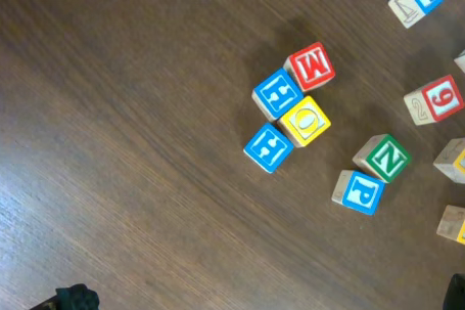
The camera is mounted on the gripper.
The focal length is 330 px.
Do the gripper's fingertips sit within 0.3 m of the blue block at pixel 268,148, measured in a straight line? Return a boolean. true
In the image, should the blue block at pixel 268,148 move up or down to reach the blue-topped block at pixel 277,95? up
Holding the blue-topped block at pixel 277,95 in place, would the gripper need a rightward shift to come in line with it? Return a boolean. true
